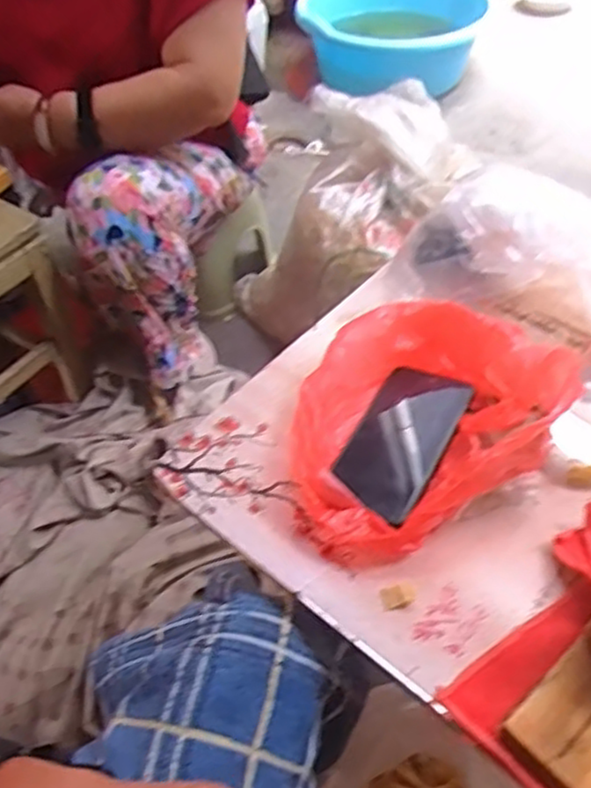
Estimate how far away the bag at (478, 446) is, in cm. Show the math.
Opposite edges: (299, 391), (581, 391)
Real size: about 23.7 cm
Size in the image = 581 - 299 = 282 px
Focal length: about 700 px
Distance from the camera = focal length * real size / size in the image = 700 * 23.7 / 282 = 58.8 cm
